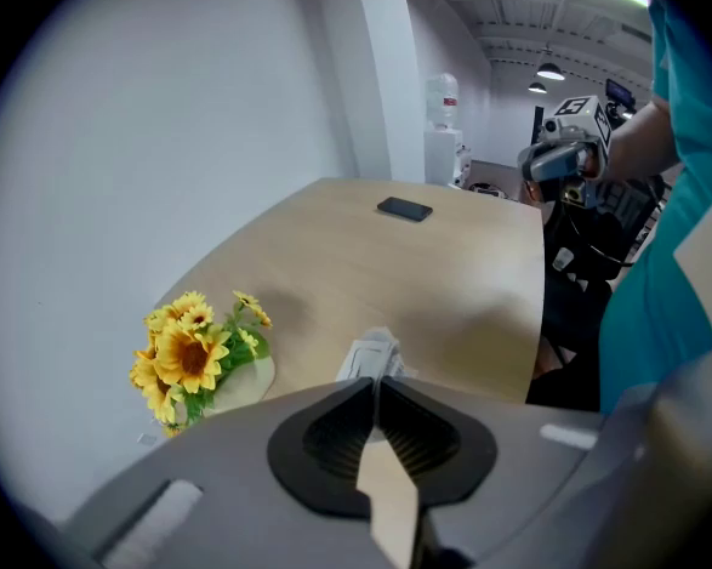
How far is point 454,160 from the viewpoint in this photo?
3.972ft

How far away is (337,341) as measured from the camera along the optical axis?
279mm

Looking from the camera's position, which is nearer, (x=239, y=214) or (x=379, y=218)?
(x=379, y=218)

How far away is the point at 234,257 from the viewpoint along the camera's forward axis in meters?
0.538

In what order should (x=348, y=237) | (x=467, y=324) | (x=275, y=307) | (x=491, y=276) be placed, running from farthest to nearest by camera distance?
(x=348, y=237) > (x=275, y=307) > (x=491, y=276) > (x=467, y=324)

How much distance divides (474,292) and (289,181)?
89.5 cm

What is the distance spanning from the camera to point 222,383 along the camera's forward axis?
0.179 meters

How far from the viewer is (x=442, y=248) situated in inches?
14.33

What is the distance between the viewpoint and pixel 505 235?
349 millimetres

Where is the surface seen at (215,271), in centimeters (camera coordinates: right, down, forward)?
(-45.5, -4.5, 51.9)

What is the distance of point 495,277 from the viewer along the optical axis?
0.939ft

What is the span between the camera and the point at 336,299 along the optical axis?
33.6 centimetres

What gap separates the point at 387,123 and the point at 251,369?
3.800ft

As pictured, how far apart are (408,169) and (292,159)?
749 millimetres

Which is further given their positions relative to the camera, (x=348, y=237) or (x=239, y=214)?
(x=239, y=214)

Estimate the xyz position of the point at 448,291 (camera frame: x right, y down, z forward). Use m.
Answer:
(0.157, 0.012, 0.291)

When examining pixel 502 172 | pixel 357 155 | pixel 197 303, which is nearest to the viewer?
pixel 197 303

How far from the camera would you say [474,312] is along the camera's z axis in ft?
0.836

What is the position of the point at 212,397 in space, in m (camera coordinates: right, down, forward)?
(-0.166, 0.128, 0.162)

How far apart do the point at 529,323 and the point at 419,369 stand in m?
0.195

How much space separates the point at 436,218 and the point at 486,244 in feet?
0.490

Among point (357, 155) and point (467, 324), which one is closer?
point (467, 324)

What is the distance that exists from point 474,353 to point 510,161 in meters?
4.687
